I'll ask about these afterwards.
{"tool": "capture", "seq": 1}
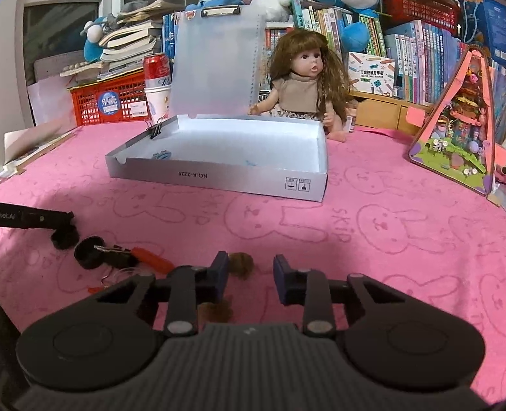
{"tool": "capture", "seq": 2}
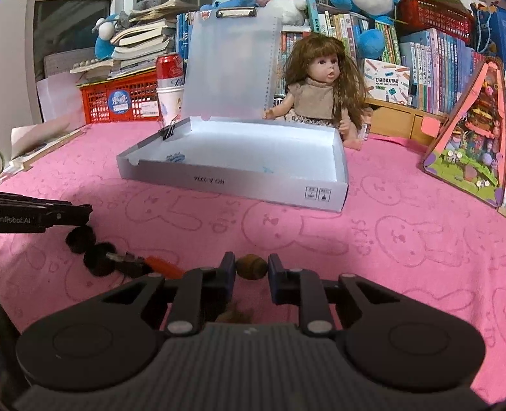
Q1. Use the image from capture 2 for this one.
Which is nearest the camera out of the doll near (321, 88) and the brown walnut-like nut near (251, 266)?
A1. The brown walnut-like nut is nearer.

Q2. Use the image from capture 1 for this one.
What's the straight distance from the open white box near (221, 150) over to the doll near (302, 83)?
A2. Somewhere around 22.8 centimeters.

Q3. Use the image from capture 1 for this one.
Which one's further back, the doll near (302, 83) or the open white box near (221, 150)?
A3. I'd go with the doll.

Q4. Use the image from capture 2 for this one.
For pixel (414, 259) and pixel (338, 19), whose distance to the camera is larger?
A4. Pixel (338, 19) is the farther one.

